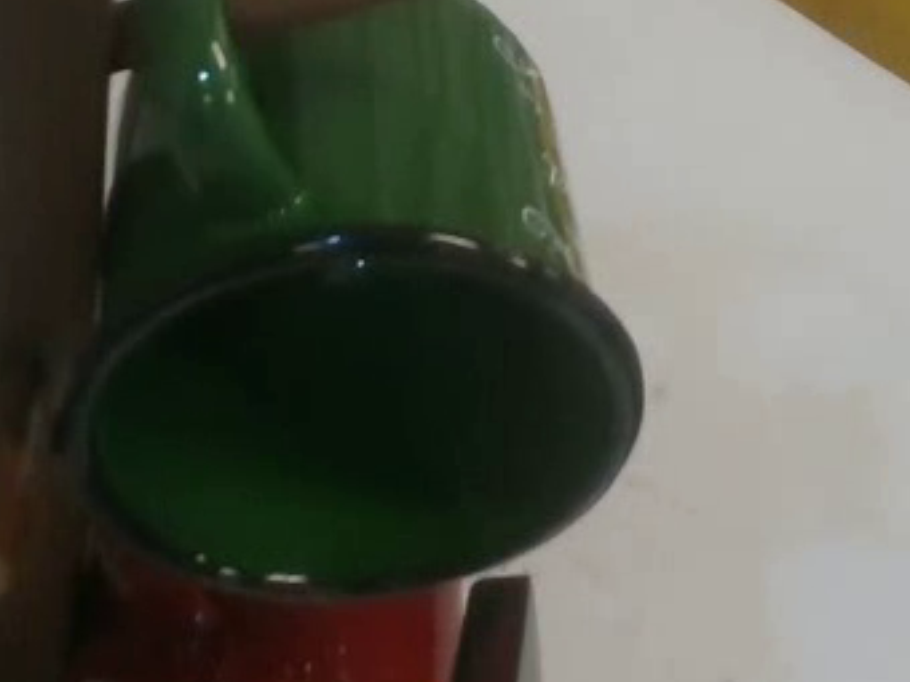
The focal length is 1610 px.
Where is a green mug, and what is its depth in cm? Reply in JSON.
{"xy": [359, 383], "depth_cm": 30.1}
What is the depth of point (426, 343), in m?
0.298
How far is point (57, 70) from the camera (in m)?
0.219
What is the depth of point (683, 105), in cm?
65.2
